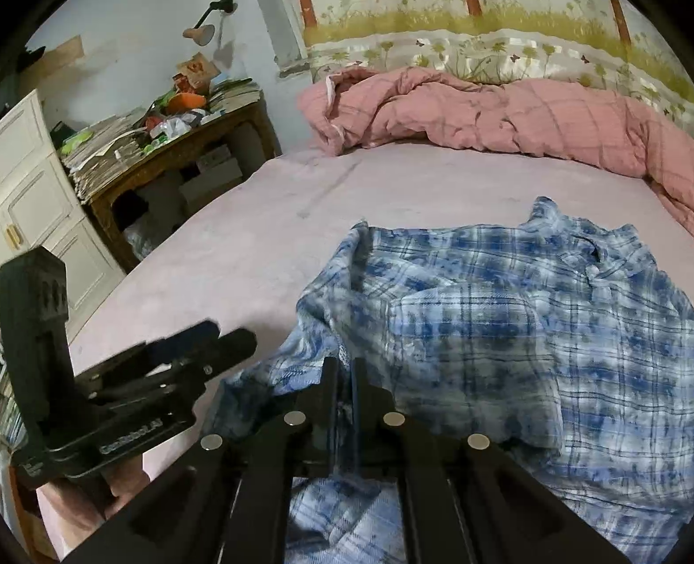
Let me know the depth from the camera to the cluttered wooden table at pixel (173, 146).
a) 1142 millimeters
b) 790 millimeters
b
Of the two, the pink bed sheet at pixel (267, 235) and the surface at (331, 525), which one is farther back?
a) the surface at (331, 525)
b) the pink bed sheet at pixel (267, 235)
b
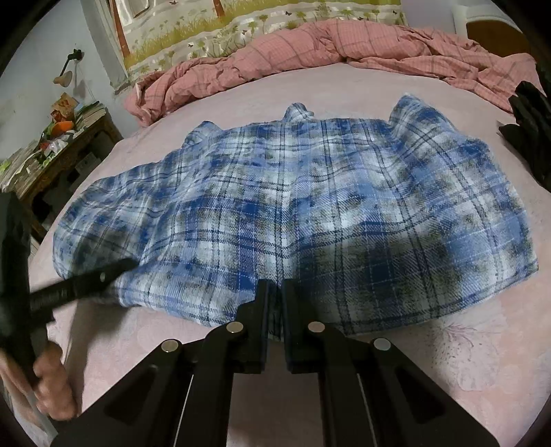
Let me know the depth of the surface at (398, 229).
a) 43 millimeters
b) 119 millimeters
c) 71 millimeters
b
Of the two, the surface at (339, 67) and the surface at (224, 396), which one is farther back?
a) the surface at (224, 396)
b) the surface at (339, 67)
b
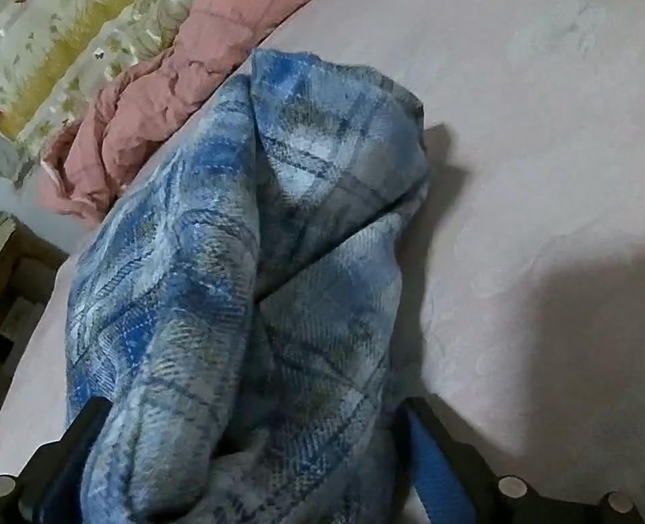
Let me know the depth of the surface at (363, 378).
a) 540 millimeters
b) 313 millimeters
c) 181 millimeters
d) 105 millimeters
d
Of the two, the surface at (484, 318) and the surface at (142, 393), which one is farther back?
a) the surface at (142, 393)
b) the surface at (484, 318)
b
